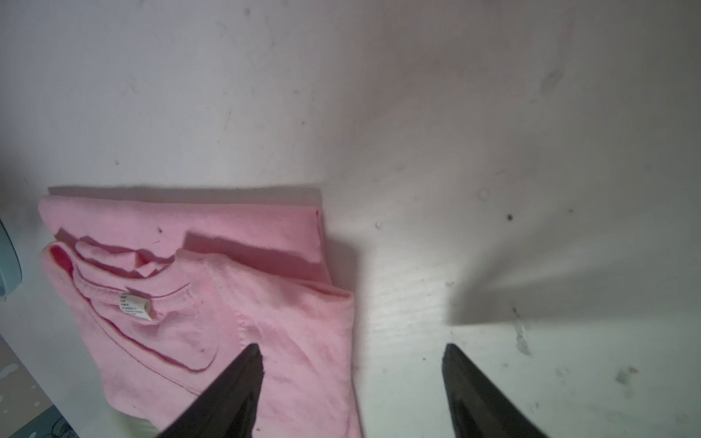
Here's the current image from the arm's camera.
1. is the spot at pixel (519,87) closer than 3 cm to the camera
No
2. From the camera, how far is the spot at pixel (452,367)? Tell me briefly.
Maybe 8.6 cm.
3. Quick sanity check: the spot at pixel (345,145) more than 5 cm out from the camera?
Yes
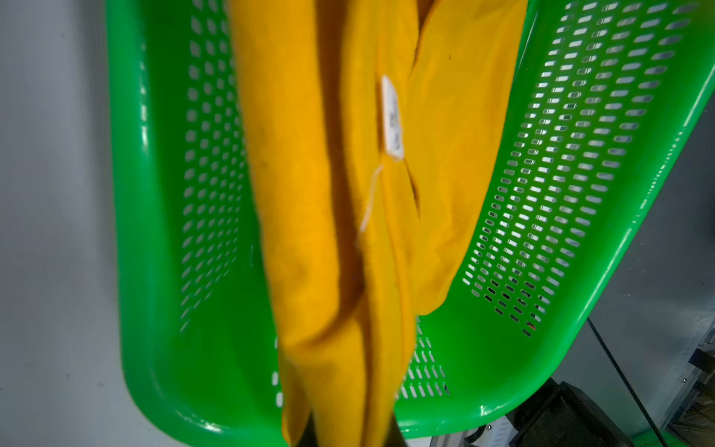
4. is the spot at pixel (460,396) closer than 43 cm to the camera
Yes
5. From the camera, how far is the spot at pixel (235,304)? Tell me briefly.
Maybe 16.9 cm.
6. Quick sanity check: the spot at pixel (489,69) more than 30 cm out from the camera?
No
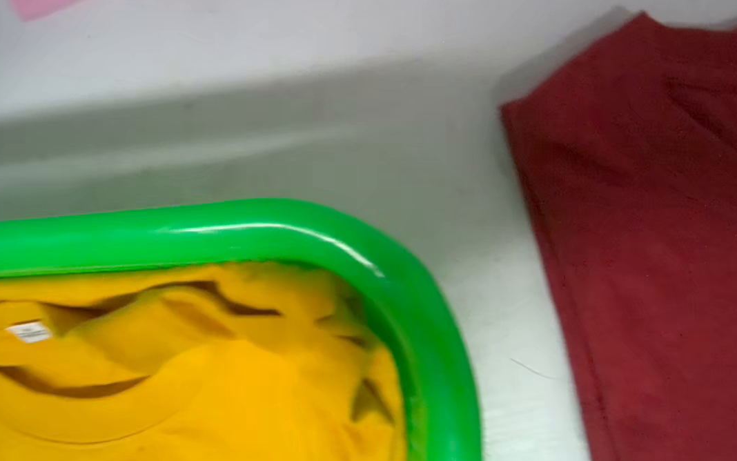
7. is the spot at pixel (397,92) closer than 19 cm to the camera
No
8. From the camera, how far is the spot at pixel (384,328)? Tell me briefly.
Maybe 15.3 cm.
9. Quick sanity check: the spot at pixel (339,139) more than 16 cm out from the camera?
Yes
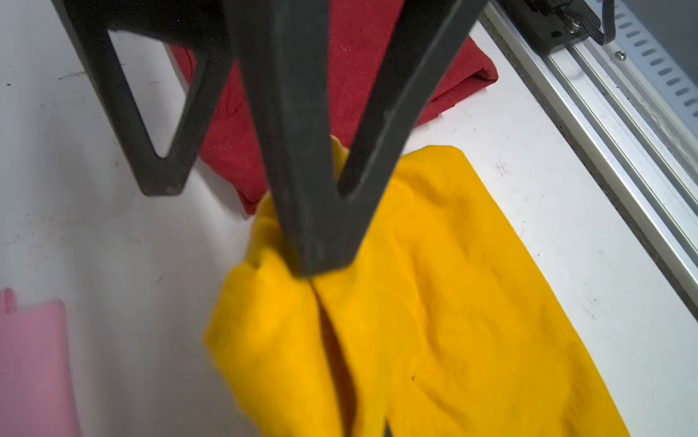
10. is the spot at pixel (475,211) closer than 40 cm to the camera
Yes
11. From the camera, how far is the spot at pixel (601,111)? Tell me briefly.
Maybe 26.8 cm.
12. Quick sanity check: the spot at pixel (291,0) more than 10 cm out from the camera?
No
